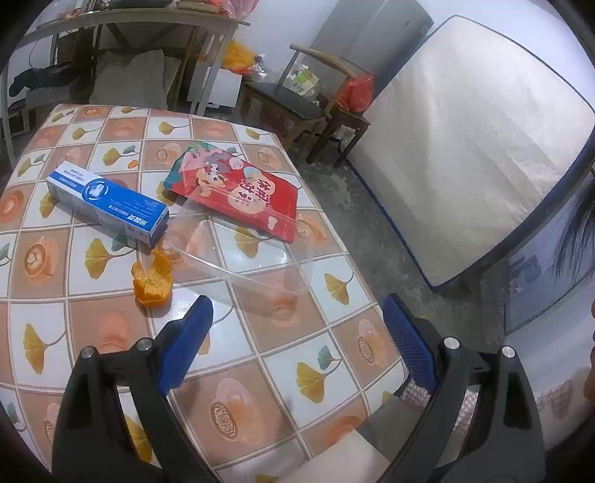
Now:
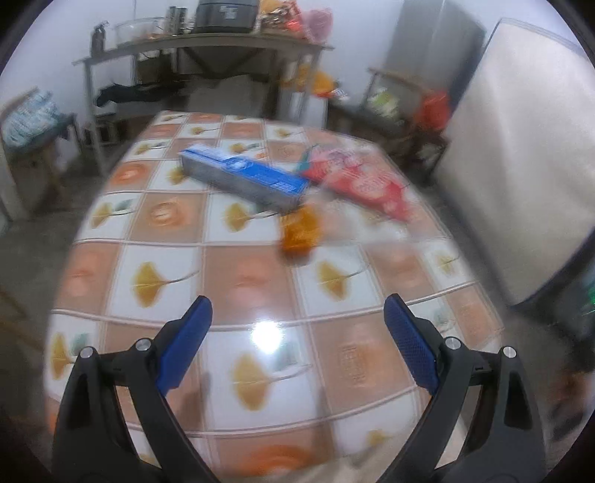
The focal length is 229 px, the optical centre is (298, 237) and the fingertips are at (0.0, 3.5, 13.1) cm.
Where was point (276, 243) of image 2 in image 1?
[135, 290]
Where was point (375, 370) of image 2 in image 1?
[249, 424]
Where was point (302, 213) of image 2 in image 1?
[156, 252]
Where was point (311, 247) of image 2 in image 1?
[167, 294]
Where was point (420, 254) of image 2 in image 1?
[306, 280]
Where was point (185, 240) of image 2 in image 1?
[53, 294]
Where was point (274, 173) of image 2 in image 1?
[131, 198]
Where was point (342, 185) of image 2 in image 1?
[215, 201]
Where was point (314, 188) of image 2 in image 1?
[182, 208]
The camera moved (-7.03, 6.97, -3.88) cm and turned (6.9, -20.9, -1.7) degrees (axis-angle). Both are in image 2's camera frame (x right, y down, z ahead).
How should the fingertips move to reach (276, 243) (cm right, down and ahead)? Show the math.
Same point in image 1: (135, 290)
Lens distortion: too large to triangulate
Depth: about 27.0 cm
Right of the camera = (x - centre x) * depth / focal length = (276 - 298) * 27.0 / 229 = -2.6 cm
Down from the camera = (y - centre y) * depth / focal length = (243 - 237) * 27.0 / 229 = 0.7 cm
From the fingertips = (right, down, depth) - fingertips = (-2.6, 0.7, 27.0) - (0.0, 3.5, 13.1) = (-2.6, -2.8, 13.9) cm
Would closing now pinch that exact spot? no
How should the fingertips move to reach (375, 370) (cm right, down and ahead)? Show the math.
Same point in image 1: (249, 424)
Lens distortion: too large to triangulate
Depth: about 18.4 cm
Right of the camera: about 7.4 cm
Down from the camera: about 12.9 cm
From the fingertips = (right, down, depth) - fingertips = (7.4, 12.9, 18.4) - (0.0, 3.5, 13.1) = (7.4, 9.4, 5.3) cm
Would closing now pinch that exact spot? no
